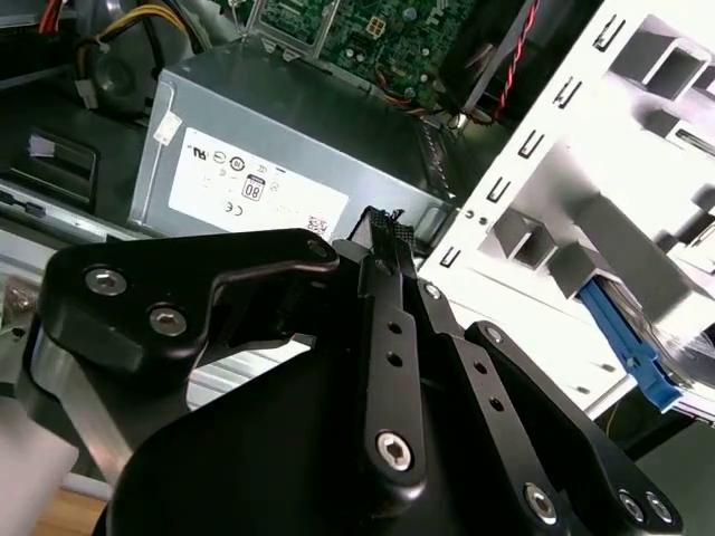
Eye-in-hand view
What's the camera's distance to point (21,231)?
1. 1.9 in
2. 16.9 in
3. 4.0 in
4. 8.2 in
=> 4.
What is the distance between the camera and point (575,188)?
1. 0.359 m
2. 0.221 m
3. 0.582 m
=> 1.
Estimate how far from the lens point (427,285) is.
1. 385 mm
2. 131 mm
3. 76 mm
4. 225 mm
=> 2.
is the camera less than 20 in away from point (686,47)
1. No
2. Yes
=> 2.
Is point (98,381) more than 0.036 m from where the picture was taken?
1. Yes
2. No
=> 1.
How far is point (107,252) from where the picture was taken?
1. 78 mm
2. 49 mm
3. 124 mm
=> 1.
